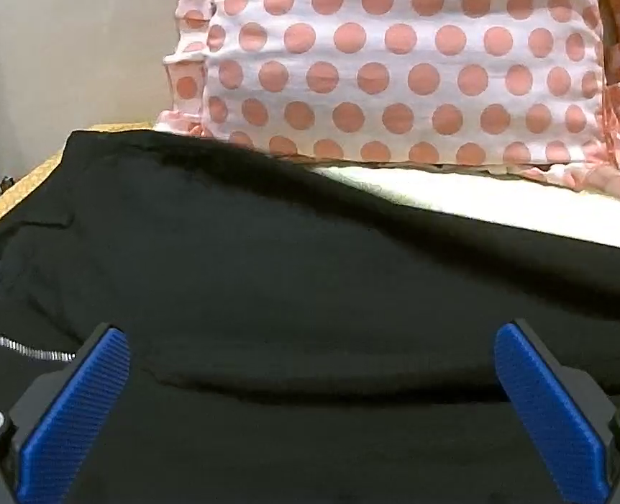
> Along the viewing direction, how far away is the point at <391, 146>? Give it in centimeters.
39.4 centimeters.
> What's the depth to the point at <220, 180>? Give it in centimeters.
36.9 centimeters.
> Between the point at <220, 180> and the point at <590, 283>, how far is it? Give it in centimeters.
29.6 centimeters.
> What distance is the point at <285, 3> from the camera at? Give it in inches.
13.9 inches.
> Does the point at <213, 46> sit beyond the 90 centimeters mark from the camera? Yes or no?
No.
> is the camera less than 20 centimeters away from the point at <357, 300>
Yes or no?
No.
